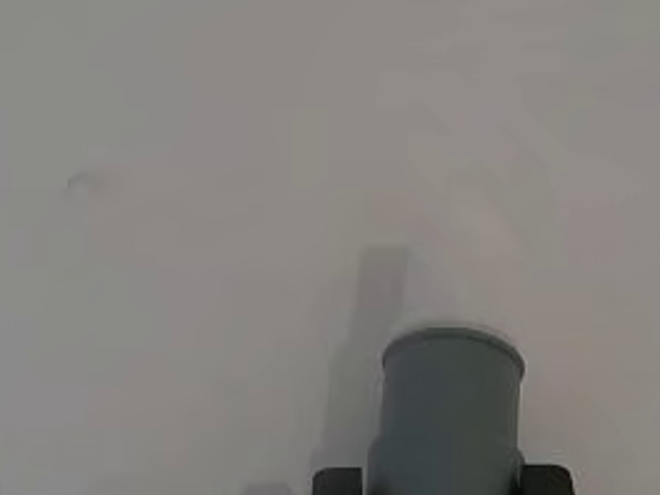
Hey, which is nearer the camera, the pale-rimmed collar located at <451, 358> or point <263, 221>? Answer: The pale-rimmed collar located at <451, 358>.
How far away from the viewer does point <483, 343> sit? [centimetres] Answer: Roughly 17.0 centimetres.
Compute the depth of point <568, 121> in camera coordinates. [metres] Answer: Roughly 0.222 metres.
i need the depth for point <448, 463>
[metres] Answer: Roughly 0.155 metres.
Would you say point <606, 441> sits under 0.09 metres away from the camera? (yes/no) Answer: No.
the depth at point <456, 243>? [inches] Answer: Roughly 8.3 inches.
